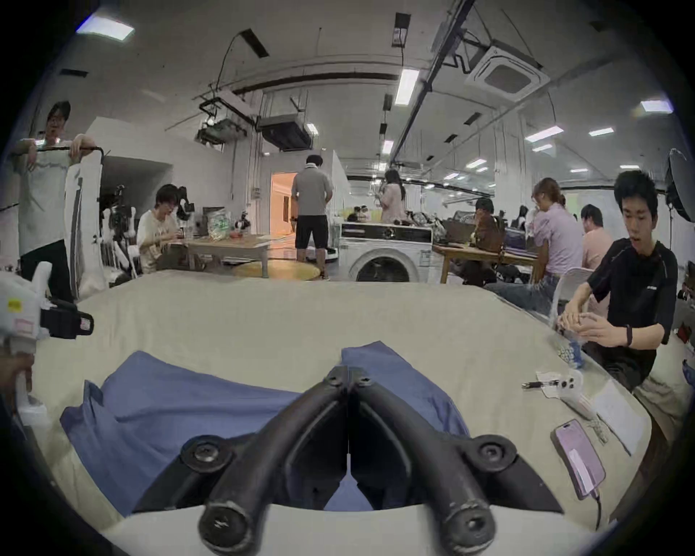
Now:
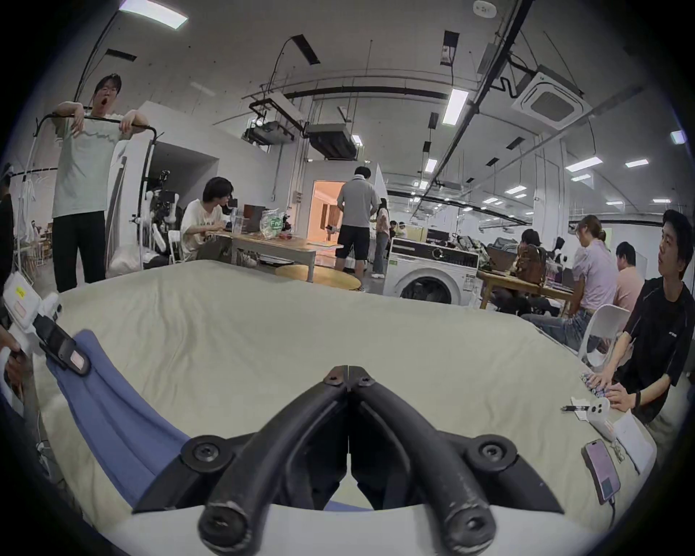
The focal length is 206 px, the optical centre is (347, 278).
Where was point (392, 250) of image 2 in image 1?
[342, 234]
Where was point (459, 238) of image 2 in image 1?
[413, 215]
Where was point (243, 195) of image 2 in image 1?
[199, 198]
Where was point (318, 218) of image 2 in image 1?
[280, 211]
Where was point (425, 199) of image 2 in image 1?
[386, 180]
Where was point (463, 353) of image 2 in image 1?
[408, 333]
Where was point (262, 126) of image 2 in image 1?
[213, 125]
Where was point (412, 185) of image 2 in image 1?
[372, 168]
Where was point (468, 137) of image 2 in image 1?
[424, 116]
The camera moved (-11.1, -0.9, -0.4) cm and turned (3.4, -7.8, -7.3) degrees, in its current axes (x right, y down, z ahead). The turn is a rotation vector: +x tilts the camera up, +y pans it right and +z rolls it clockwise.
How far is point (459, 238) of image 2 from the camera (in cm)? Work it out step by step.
Match in image 1: (413, 215)
Lens distortion: too large to triangulate
Depth: about 144.0 cm
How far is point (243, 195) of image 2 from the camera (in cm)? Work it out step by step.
Match in image 1: (199, 198)
Lens distortion: too large to triangulate
Depth: about 473.5 cm
